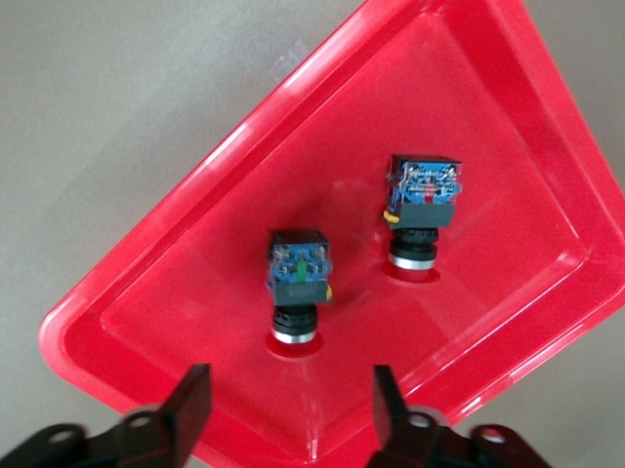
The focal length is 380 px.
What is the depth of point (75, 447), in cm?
9.9
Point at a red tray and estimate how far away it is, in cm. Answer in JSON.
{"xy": [487, 97], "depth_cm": 22.4}
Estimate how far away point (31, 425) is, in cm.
28.2
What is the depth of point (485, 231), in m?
0.260
